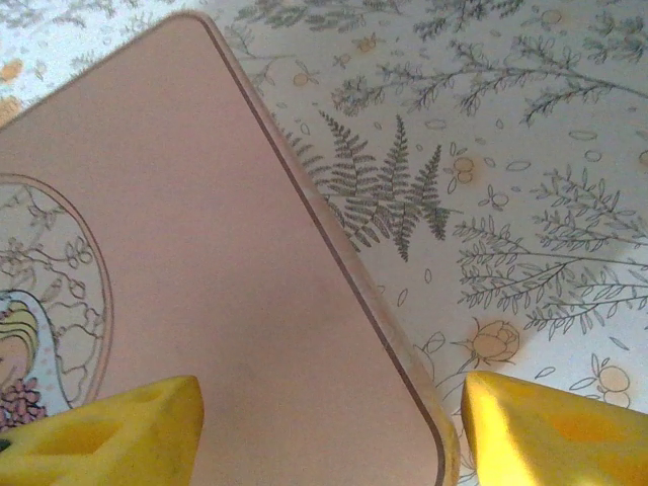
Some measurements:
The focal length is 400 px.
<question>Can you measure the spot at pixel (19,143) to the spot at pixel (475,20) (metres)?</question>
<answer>Looks like 0.223 m.</answer>
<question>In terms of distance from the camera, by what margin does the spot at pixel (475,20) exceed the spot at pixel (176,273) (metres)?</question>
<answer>About 0.098 m further away.</answer>
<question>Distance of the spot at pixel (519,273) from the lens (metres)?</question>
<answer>Close to 0.173 m.</answer>
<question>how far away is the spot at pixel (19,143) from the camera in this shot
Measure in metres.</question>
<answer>Roughly 0.143 m from the viewpoint.</answer>
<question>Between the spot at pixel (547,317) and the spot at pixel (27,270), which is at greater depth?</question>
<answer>The spot at pixel (547,317) is the farther one.</answer>
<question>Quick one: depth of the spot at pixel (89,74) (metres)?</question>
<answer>The spot at pixel (89,74) sits about 0.145 m away.</answer>
